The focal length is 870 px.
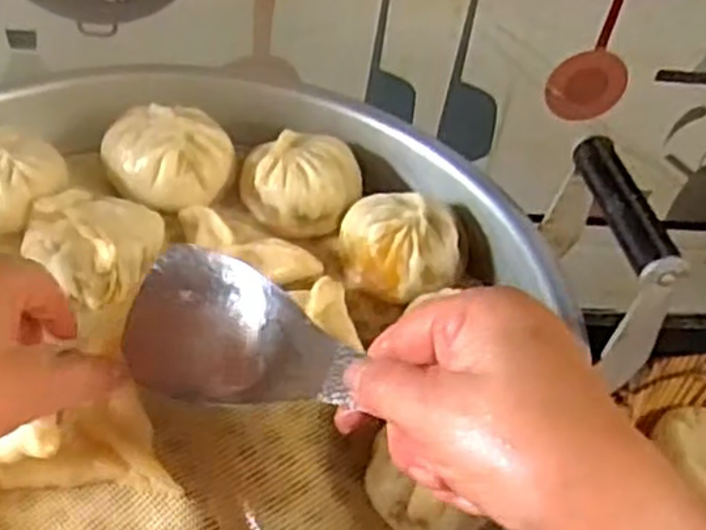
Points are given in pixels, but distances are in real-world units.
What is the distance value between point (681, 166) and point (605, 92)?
0.117 meters

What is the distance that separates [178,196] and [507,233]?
0.656ft

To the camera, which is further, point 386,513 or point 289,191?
point 289,191

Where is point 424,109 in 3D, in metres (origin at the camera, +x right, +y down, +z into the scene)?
(0.057, -0.125, 0.705)

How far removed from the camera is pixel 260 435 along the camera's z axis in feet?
1.405

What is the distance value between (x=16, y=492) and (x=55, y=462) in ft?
0.079

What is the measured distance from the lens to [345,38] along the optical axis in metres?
0.654

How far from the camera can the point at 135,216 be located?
50.0 centimetres

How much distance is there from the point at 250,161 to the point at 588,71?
29.9 centimetres

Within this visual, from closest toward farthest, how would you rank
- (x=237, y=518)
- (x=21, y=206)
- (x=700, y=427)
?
1. (x=237, y=518)
2. (x=21, y=206)
3. (x=700, y=427)

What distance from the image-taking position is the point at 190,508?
15.13 inches

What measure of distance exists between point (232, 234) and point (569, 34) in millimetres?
326

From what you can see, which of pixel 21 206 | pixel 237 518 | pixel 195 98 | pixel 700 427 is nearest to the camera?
pixel 237 518

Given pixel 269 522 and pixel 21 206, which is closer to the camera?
pixel 269 522

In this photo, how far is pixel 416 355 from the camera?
316 mm

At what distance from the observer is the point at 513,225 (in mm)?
503

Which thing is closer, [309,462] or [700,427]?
[309,462]

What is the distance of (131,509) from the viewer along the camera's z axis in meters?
0.384

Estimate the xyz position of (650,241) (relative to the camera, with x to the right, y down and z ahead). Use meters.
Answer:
(0.137, -0.011, 0.416)

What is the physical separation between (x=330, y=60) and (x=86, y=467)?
38.7 centimetres

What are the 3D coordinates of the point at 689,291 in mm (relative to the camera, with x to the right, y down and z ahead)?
(331, 26, 889)

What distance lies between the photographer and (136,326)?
1.345ft

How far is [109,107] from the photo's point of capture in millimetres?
580
